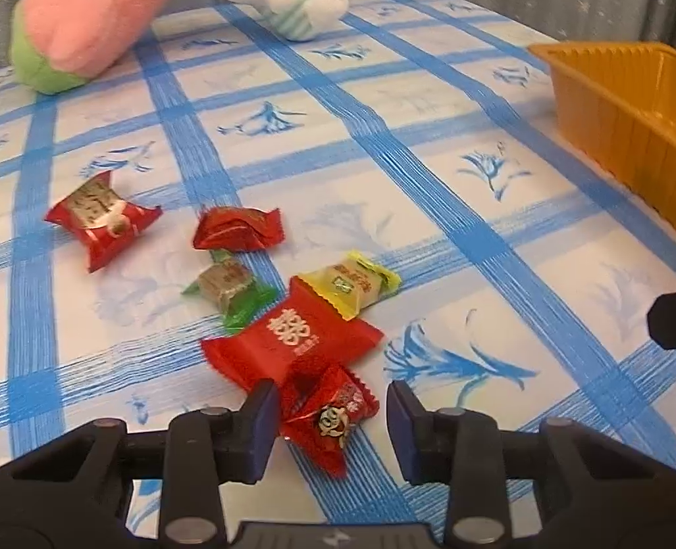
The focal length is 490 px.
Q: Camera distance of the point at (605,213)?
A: 11.0 inches
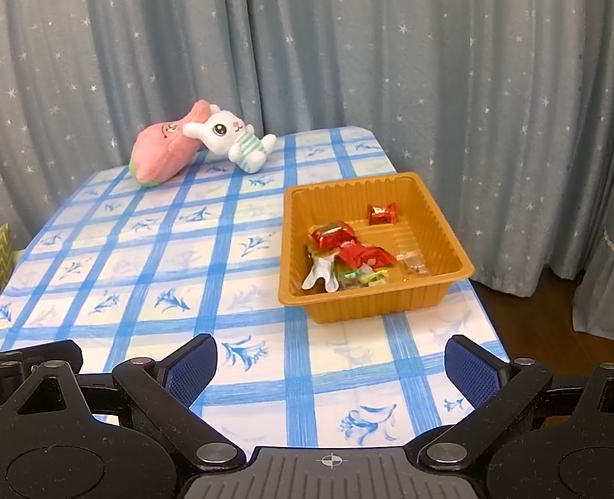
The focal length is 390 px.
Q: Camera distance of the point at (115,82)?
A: 37.2 inches
